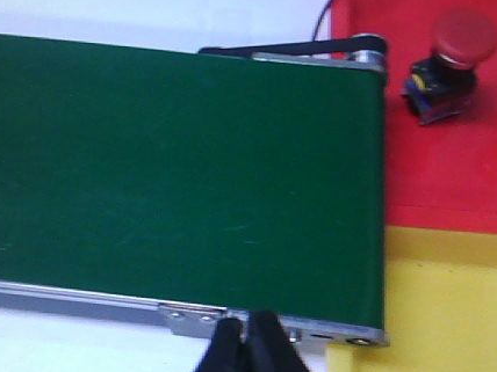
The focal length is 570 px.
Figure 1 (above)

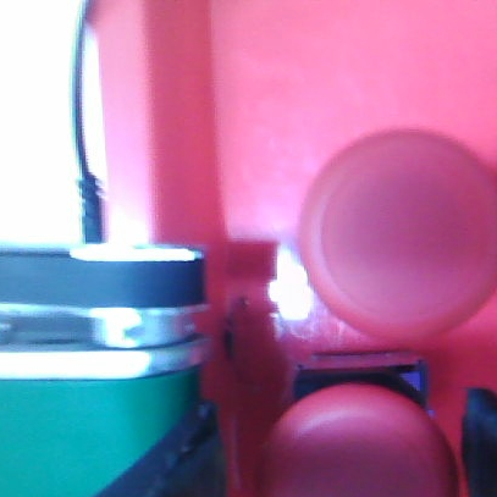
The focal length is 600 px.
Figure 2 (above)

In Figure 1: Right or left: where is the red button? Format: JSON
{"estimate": "right"}
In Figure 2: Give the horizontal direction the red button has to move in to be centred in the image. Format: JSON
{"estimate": "left"}
